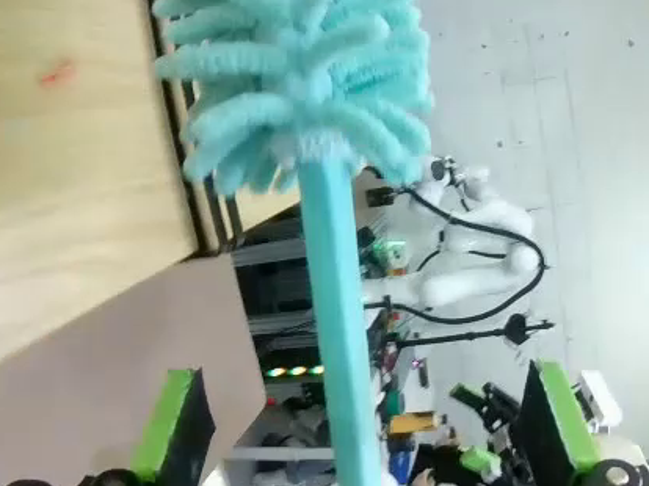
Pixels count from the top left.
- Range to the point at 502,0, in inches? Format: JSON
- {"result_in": 117}
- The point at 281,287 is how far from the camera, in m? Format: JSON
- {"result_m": 2.47}
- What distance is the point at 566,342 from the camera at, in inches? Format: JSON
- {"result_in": 132}
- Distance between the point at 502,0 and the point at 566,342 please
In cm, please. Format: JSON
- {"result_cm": 213}
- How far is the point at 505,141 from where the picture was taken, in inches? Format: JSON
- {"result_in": 125}
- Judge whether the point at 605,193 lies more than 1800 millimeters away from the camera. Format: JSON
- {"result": true}
